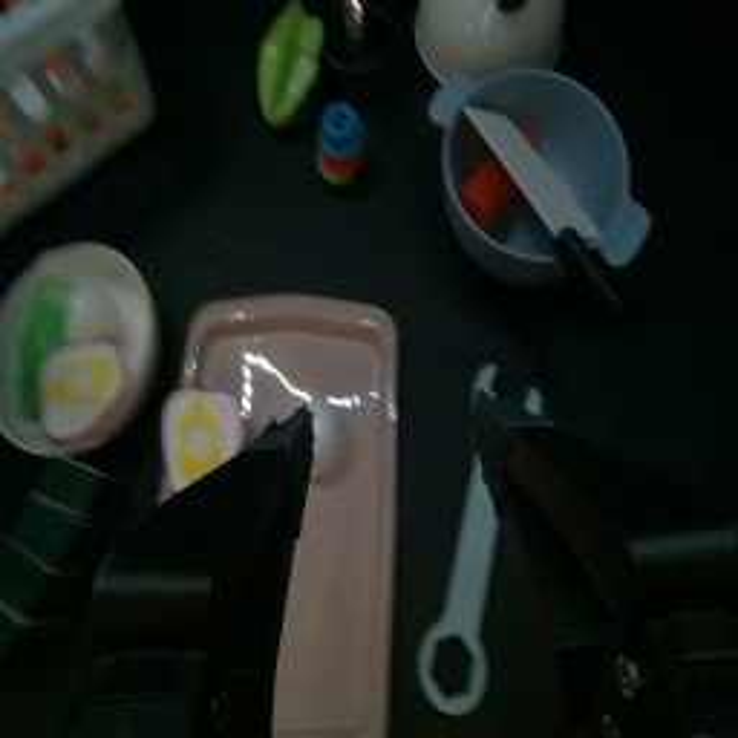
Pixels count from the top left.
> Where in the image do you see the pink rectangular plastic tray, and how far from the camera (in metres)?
338,549, 0.305m
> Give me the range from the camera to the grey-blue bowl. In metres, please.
Approx. 0.342m.
